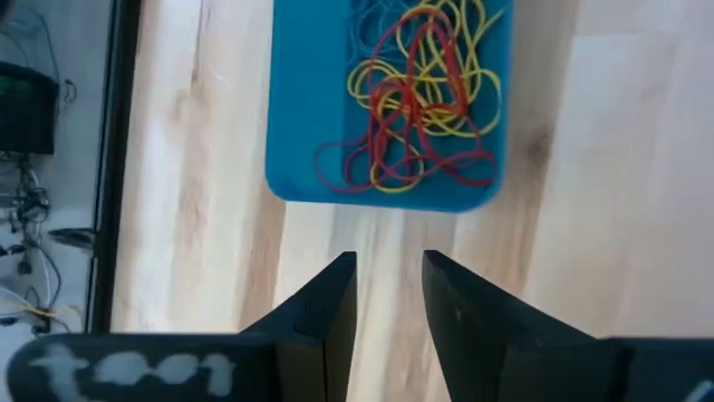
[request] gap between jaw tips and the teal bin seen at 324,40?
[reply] about 18 centimeters
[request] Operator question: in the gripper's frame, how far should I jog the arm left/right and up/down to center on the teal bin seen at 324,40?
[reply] left by 3 centimeters, up by 8 centimeters
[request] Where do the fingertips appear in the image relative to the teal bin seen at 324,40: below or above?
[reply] below
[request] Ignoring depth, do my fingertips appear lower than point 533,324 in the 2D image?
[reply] no
